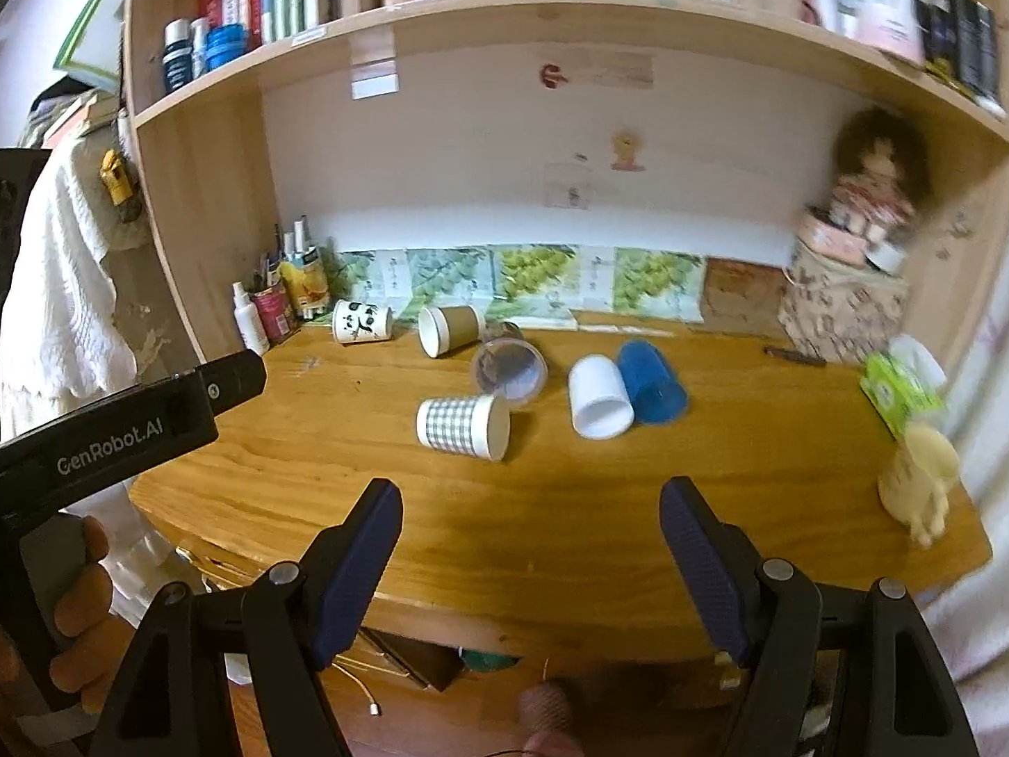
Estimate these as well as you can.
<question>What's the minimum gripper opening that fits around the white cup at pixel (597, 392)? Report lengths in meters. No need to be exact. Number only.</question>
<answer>0.06</answer>
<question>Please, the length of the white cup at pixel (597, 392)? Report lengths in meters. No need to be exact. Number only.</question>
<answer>0.10</answer>
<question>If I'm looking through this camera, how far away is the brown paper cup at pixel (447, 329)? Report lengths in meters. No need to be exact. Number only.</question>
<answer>0.58</answer>
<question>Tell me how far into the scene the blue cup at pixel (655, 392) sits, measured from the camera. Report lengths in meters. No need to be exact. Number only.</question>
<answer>0.47</answer>
